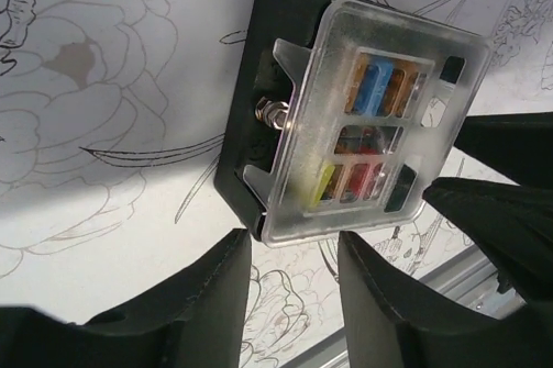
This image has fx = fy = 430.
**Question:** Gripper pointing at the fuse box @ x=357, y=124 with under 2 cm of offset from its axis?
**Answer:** No

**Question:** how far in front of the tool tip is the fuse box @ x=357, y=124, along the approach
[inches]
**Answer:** Looks like 1.1 in.

